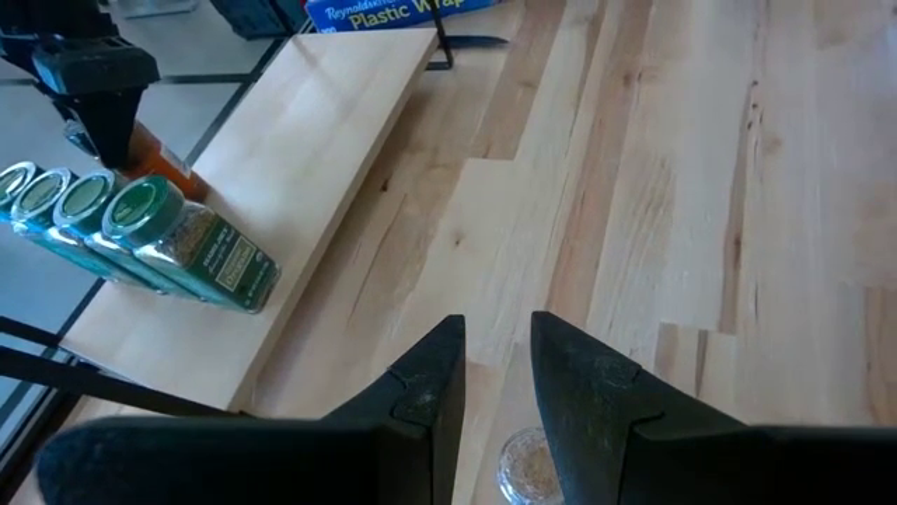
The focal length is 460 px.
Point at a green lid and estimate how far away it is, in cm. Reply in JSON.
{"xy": [145, 208], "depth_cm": 25.2}
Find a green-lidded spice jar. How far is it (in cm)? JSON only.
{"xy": [35, 201], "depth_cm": 29.0}
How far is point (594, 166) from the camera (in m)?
0.368
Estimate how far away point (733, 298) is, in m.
0.285
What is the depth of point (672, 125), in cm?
36.7
